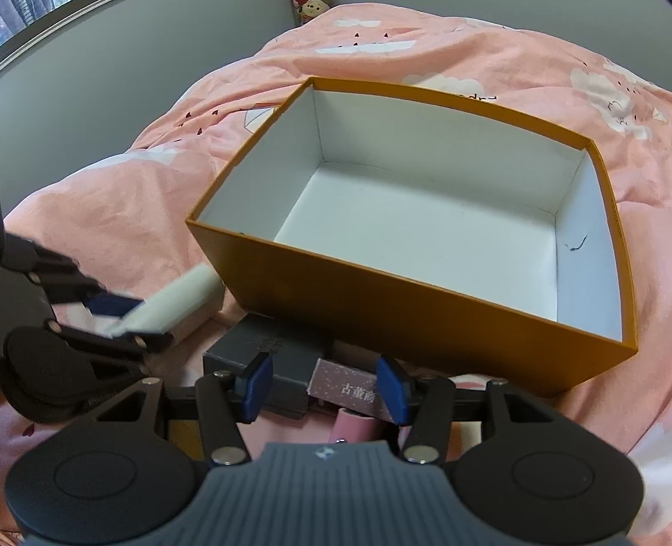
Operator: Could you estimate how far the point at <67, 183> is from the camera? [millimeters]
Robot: about 255 mm
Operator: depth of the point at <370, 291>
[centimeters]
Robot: about 17.9 cm
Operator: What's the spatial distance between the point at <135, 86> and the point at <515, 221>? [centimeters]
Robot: about 150.3 cm
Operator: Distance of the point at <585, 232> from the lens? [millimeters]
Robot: about 224 mm
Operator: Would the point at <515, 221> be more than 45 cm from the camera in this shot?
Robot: no
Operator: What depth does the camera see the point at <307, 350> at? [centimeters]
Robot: about 21.7 cm
